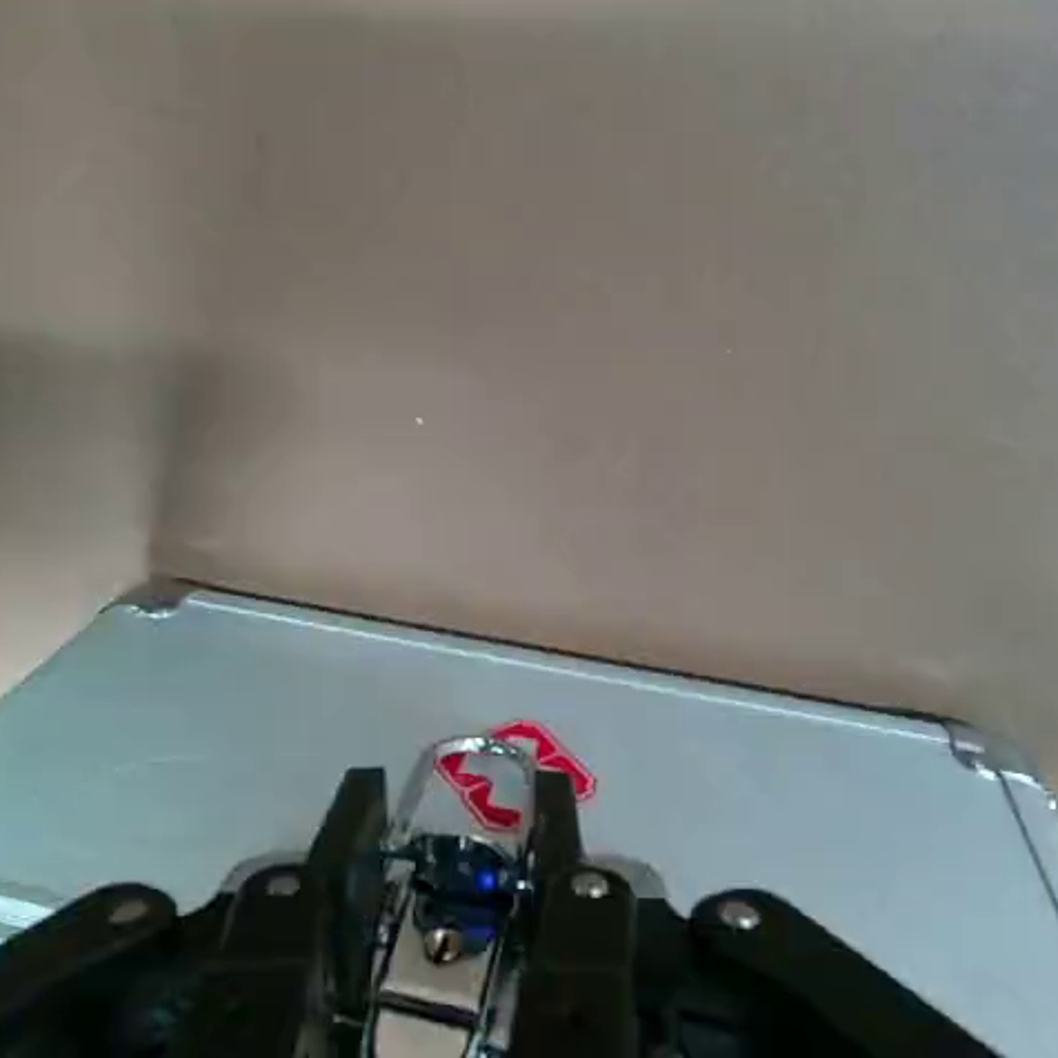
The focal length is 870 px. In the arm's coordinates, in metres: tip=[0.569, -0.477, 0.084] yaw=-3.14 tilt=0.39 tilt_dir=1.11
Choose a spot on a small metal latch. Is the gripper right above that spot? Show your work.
Small metal latch: at (458, 819)
Going straight down, the gripper lands at: (462, 816)
Error right in the image ≈ -0.005 m
Error up in the image ≈ -0.016 m
Image right, in the arm's axes = (cos(yaw), sin(yaw)) = (cos(-3.14), sin(-3.14)) = (-1.000, -0.002)
Image up, in the arm's axes = (-sin(yaw), cos(yaw)) = (0.002, -1.000)
Move = error right * image right + error up * image up = -0.005 * (-1.000, -0.002) + (-0.016) * (0.002, -1.000) = (0.005, 0.016) m
Target = tip + move = (0.569, -0.477) + (0.005, 0.016) = (0.574, -0.461) m
Distance to move = sqrt(0.005^2 + 0.016^2) = 0.017 m
Lined up (within 0.02 m)? 0.017 < 0.02, so yes
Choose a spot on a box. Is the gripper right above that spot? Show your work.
Box: at (727, 770)
Going straight down, the gripper lands at: (462, 816)
Error right in the image ≈ 0.051 m
Error up in the image ≈ -0.023 m, ignoring height (the point only appears above the landing spot because of the viewpoint)
Image right, in the arm's axes = (cos(yaw), sin(yaw)) = (cos(-3.14), sin(-3.14)) = (-1.000, -0.002)
Image up, in the arm's axes = (-sin(yaw), cos(yaw)) = (0.002, -1.000)
Move = error right * image right + error up * image up = 0.051 * (-1.000, -0.002) + (-0.023) * (0.002, -1.000) = (-0.051, 0.023) m
Target = tip + move = (0.569, -0.477) + (-0.051, 0.023) = (0.518, -0.454) m
Distance to move = sqrt((-0.051)^2 + 0.023^2) = 0.056 m
Lined up (within 0.02 m)? 0.056 >= 0.02, so no
